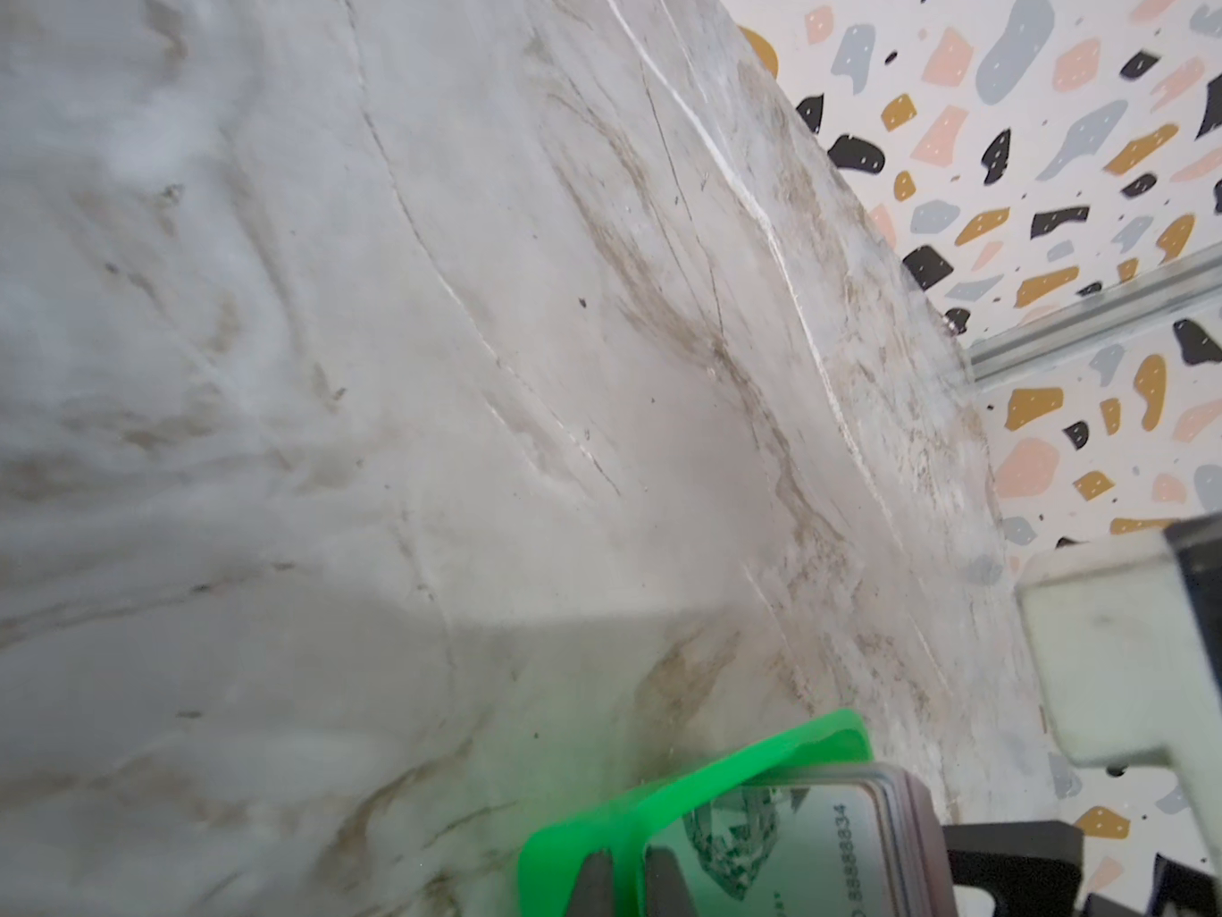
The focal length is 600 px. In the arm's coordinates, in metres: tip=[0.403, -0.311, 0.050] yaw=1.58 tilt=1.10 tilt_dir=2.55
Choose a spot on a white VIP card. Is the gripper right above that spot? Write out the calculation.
White VIP card: at (783, 858)
Spot straight below the gripper: (513, 867)
Error right in the image: about 0.048 m
Error up in the image: about 0.000 m
Image right, in the arm's axes = (cos(yaw), sin(yaw)) = (cos(1.58), sin(1.58)) = (-0.009, 1.000)
Image up, in the arm's axes = (-sin(yaw), cos(yaw)) = (-1.000, -0.009)
Move = error right * image right + error up * image up = 0.048 * (-0.009, 1.000) + 0.000 * (-1.000, -0.009) = (0.000, 0.048) m
Target = tip + move = (0.403, -0.311) + (0.000, 0.048) = (0.403, -0.263) m
Length of the move = sqrt(0.000^2 + 0.048^2) = 0.048 m
Lined up (within 0.02 m)? 0.048 >= 0.02, so no
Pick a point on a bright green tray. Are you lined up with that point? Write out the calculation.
Bright green tray: at (831, 738)
Spot straight below the gripper: (513, 867)
Error right in the image: about 0.077 m
Error up in the image: about 0.023 m
Image right, in the arm's axes = (cos(yaw), sin(yaw)) = (cos(1.58), sin(1.58)) = (-0.009, 1.000)
Image up, in the arm's axes = (-sin(yaw), cos(yaw)) = (-1.000, -0.009)
Move = error right * image right + error up * image up = 0.077 * (-0.009, 1.000) + 0.023 * (-1.000, -0.009) = (-0.024, 0.077) m
Target = tip + move = (0.403, -0.311) + (-0.024, 0.077) = (0.379, -0.234) m
Length of the move = sqrt((-0.024)^2 + 0.077^2) = 0.081 m
Lined up (within 0.02 m)? 0.081 >= 0.02, so no
